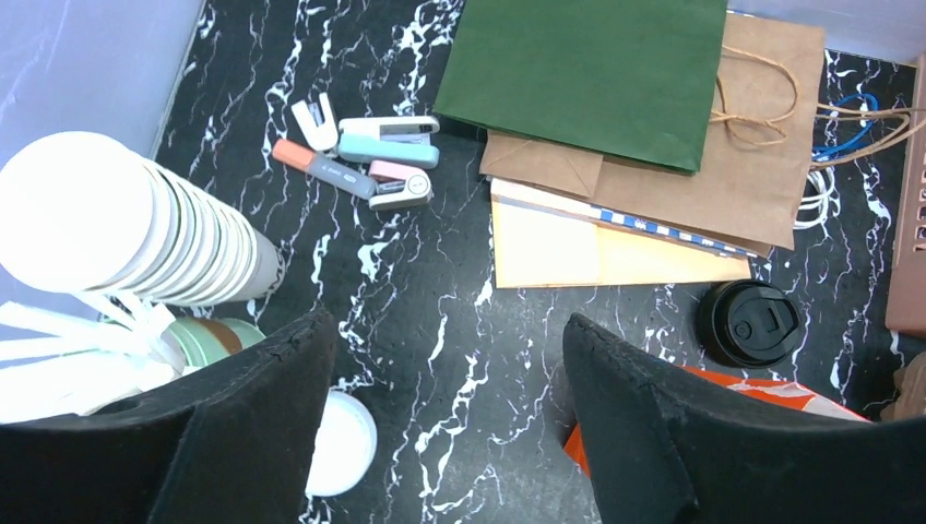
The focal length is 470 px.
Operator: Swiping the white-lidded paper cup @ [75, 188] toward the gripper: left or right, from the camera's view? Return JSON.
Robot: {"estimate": "right"}
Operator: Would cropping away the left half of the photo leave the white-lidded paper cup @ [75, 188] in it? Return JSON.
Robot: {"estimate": "no"}
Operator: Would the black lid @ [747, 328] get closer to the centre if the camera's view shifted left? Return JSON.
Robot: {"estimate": "no"}
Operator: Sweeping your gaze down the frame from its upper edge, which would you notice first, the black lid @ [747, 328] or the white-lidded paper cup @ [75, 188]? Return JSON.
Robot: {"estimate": "the white-lidded paper cup"}
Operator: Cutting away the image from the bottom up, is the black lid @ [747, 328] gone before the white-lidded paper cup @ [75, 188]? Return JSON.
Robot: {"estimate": "yes"}
